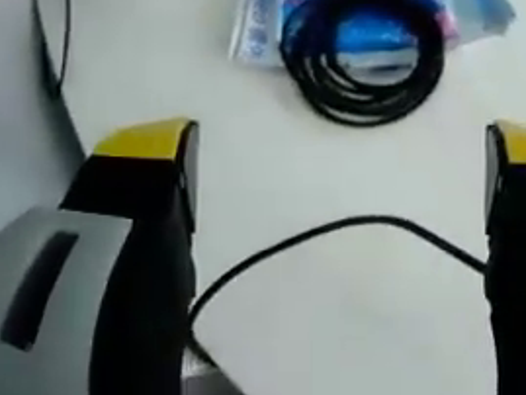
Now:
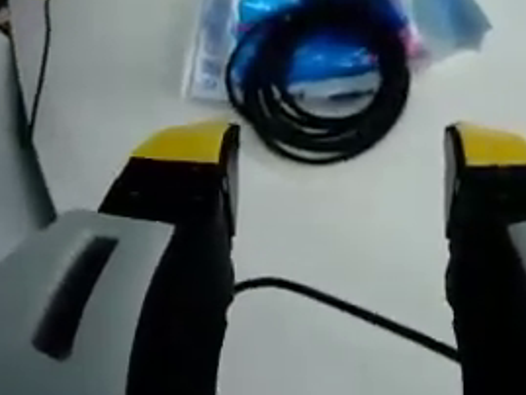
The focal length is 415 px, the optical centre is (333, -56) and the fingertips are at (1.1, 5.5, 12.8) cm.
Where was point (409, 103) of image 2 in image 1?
[443, 77]
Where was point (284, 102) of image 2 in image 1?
[331, 70]
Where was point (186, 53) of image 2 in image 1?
[234, 21]
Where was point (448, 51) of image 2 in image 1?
[477, 35]
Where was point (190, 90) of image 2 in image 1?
[236, 56]
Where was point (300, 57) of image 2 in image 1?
[346, 31]
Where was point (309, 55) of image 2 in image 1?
[355, 29]
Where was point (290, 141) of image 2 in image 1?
[334, 105]
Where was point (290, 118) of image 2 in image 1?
[336, 84]
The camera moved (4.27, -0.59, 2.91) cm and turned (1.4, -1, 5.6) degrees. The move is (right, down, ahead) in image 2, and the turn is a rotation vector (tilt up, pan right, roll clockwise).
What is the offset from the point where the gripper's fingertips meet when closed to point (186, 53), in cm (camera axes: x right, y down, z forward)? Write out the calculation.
Match in image 1: (234, 21)
Lens distortion: too large to triangulate
Depth by eye ~ 31.1 cm
Right of the camera ~ -11.8 cm
Down from the camera ~ 8.8 cm
Offset = (right, down, depth) - fingertips = (-11.8, 8.8, 31.1) - (1.1, 5.5, 12.8) = (-12.9, 3.3, 18.3) cm
Would the fingertips close on that exact spot? no
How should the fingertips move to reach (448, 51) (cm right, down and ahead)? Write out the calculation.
Match in image 1: (477, 35)
Lens distortion: too large to triangulate
Depth by eye ~ 24.9 cm
Right of the camera ~ 7.3 cm
Down from the camera ~ 6.8 cm
Offset = (right, down, depth) - fingertips = (7.3, 6.8, 24.9) - (1.1, 5.5, 12.8) = (6.2, 1.3, 12.1) cm
Would the fingertips close on that exact spot? no
